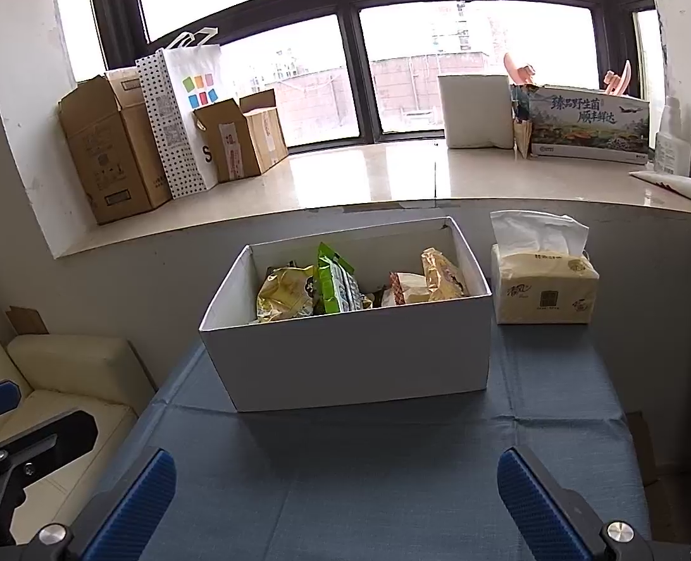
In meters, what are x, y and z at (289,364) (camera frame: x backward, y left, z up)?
(-0.382, 0.056, -0.084)

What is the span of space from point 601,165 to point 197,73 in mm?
996

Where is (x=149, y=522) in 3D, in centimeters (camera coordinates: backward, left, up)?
(-7.4, 4.9, -5.8)

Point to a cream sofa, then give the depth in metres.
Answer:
[43,370], 0.932 metres

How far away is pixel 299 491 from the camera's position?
1.051 feet

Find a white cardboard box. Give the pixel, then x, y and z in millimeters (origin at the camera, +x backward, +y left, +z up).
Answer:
(359, 357), at (-375, -14, -75)

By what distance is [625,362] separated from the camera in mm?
598

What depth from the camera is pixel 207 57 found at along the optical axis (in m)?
0.927

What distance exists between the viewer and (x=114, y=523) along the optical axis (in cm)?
6.0

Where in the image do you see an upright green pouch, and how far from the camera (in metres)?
(334,278), 0.447 metres

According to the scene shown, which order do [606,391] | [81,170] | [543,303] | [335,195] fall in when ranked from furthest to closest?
[81,170] > [335,195] > [543,303] > [606,391]

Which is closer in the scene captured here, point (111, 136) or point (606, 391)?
point (606, 391)

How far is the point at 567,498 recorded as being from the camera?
7.1cm

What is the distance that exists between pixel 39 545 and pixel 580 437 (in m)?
0.408

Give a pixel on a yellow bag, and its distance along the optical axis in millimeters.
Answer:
(286,291), 446 millimeters

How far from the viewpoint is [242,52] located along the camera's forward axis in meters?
1.019

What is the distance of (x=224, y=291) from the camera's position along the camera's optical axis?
0.447 metres

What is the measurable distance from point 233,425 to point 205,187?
694mm

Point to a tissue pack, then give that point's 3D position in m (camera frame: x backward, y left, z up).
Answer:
(543, 281), at (-0.438, -0.244, 0.005)

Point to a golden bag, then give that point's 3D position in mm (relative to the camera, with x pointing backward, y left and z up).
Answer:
[441, 275], at (-394, -99, 7)

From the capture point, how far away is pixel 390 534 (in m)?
0.269

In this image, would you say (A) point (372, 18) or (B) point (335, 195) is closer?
(B) point (335, 195)

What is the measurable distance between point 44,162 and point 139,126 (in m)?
0.282
